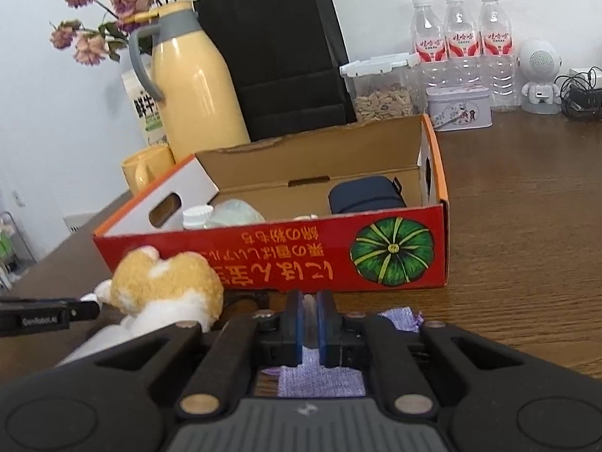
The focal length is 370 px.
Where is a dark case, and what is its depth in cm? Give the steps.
Position in the image: (365, 194)
Edge pixels: (328, 198), (401, 190)
Size in pixels = √((401 − 328)² + (198 − 190)²) = 73 px
True size ≈ 7.5 cm
Distance from the camera = focal length × true size ÷ size in pixels = 370 × 7.5 ÷ 73 = 38.0 cm
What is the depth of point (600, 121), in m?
0.454
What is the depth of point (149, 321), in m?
0.223
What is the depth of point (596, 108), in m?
0.476
